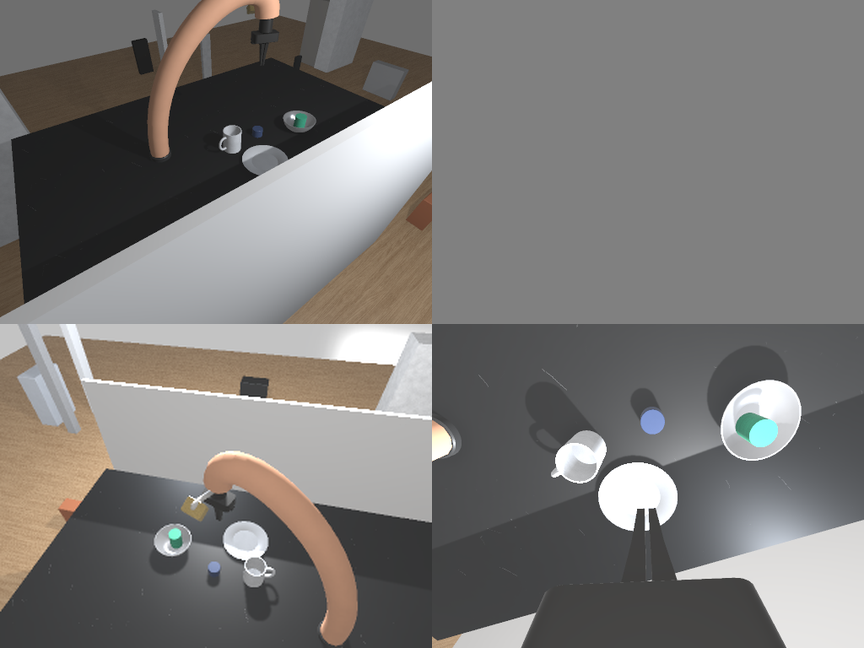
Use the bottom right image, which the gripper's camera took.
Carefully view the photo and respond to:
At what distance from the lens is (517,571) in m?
0.655

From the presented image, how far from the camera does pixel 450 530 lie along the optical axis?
58.7 cm

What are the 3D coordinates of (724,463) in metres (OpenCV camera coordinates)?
(0.173, -0.051, 0.516)

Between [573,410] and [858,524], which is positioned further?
[858,524]

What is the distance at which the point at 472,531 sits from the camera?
590 mm

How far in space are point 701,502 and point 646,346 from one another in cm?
35.4

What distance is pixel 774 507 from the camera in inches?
22.48

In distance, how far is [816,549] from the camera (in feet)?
2.124

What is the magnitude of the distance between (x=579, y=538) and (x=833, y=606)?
62.3 centimetres

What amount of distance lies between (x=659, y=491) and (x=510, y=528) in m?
0.395

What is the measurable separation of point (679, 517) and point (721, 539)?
0.137 metres

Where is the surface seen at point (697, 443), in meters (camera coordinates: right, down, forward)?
(0.107, -0.092, 0.493)

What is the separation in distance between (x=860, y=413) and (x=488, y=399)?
0.752 meters

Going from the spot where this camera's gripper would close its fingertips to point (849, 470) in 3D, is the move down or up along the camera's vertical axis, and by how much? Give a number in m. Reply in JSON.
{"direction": "up", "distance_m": 0.057}

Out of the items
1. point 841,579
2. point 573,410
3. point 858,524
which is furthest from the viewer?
point 858,524

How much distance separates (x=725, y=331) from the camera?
0.403 metres

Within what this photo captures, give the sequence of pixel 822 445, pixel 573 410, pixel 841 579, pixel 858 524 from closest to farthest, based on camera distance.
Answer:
pixel 573 410 < pixel 822 445 < pixel 841 579 < pixel 858 524

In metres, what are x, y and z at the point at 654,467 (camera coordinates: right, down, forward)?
(0.016, -0.040, 0.502)

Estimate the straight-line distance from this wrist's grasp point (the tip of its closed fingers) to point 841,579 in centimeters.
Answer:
64.3

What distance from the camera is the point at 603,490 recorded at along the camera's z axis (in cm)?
52.7

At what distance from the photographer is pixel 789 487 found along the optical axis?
0.546 metres

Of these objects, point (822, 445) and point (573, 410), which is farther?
point (822, 445)

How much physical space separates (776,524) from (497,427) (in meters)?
0.695

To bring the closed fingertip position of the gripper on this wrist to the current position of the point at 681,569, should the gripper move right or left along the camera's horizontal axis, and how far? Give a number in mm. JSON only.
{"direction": "right", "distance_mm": 98}

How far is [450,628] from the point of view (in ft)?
2.526

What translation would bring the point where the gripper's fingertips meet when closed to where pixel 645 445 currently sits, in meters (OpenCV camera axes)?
(-0.005, -0.108, 0.316)

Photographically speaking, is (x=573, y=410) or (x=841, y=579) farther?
(x=841, y=579)
